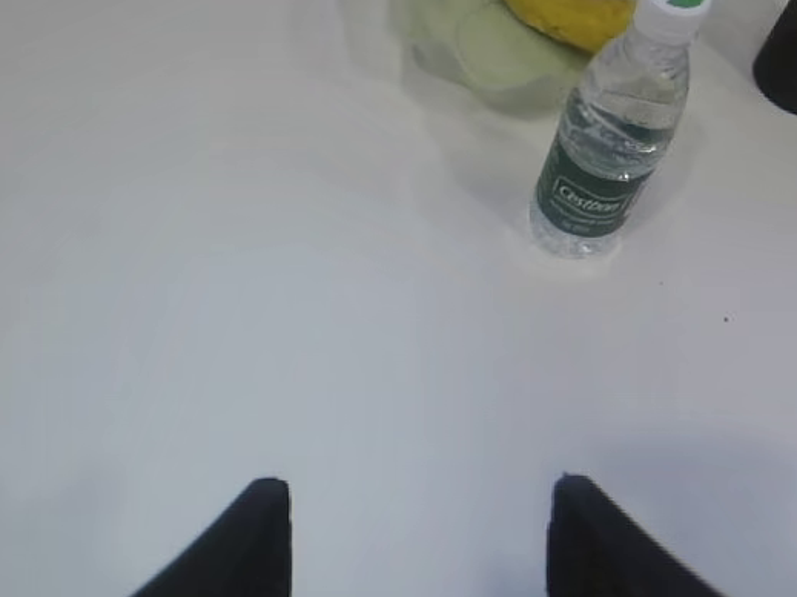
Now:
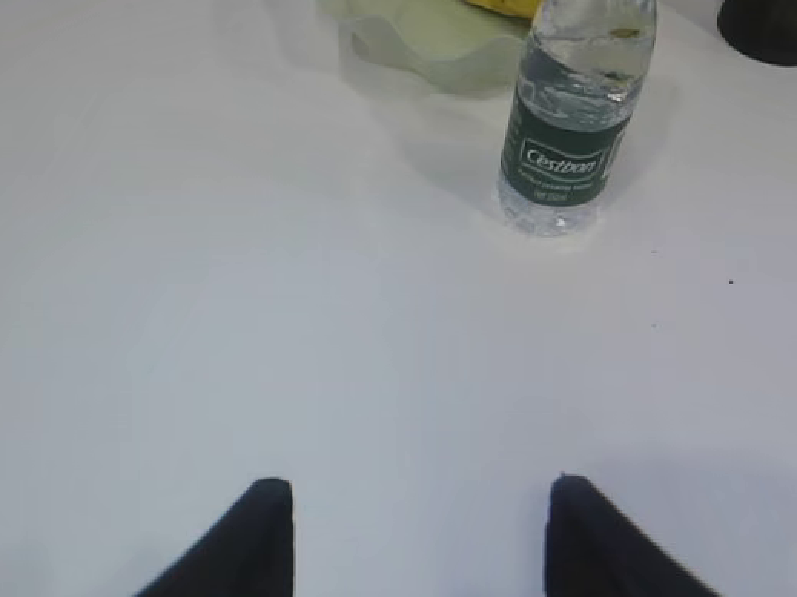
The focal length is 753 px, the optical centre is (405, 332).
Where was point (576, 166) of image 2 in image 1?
[602, 206]
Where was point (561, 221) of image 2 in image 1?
[584, 247]
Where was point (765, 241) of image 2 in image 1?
[764, 284]
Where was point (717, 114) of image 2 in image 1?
[739, 158]
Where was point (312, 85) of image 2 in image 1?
[373, 91]
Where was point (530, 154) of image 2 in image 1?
[562, 189]
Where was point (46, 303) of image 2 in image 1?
[126, 272]
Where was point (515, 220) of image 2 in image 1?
[542, 240]
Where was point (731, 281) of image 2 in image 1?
[731, 311]
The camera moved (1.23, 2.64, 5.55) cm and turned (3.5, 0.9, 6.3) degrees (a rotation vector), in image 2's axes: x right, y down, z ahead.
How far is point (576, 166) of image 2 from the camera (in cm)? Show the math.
Same point in image 1: (602, 206)
Lens distortion: small
Corrected for the turn = (602, 206) rotated by (-3.5, -0.9, -6.3) degrees = (575, 233)
Disparity in y = 233 - 166 = 67 px
Pixels from centre = 233 - 332 = -99 px
Depth = (focal length * move down - pixels from centre * move ahead) / disparity = (753 * 2.64 - (-99) * 5.55) / 67 = (1987.92 - (-549.45)) / 67 = 2537.37 / 67 = 37.9 cm
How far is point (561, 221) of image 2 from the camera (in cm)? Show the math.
Same point in image 1: (584, 247)
Lens distortion: small
Corrected for the turn = (584, 247) rotated by (-3.5, -0.9, -6.3) degrees = (563, 275)
Disparity in y = 275 - 221 = 54 px
Pixels from centre = 275 - 332 = -57 px
Depth = (focal length * move down - pixels from centre * move ahead) / disparity = (753 * 2.64 - (-57) * 5.55) / 54 = (1987.92 - (-316.35)) / 54 = 2304.27 / 54 = 42.7 cm
